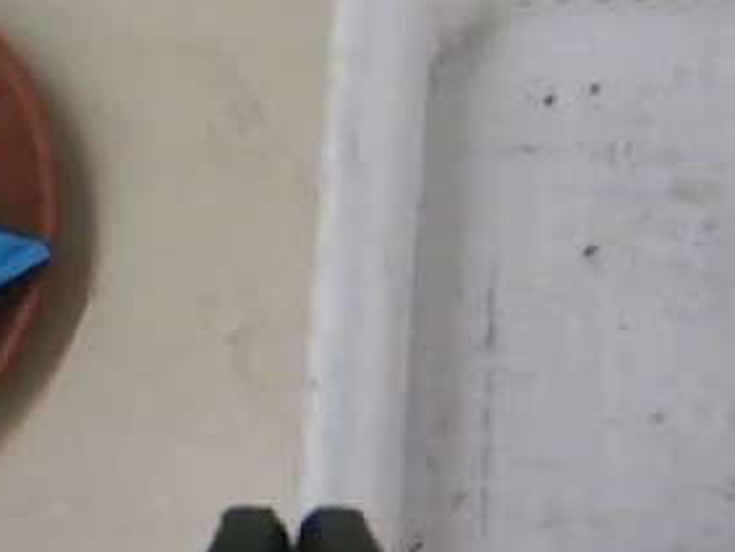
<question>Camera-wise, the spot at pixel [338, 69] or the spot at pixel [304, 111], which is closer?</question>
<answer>The spot at pixel [338, 69].</answer>
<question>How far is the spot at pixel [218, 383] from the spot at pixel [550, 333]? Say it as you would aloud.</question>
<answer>Eight centimetres.</answer>
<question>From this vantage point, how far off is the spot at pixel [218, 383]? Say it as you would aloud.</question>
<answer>Thirty-one centimetres.</answer>
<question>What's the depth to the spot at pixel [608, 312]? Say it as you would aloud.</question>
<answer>Thirty-one centimetres.</answer>
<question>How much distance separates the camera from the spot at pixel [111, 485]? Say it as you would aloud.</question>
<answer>Thirty-one centimetres.</answer>
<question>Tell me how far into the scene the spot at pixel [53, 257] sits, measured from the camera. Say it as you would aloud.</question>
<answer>Thirty-two centimetres.</answer>
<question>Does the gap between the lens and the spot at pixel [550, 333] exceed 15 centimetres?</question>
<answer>Yes.</answer>
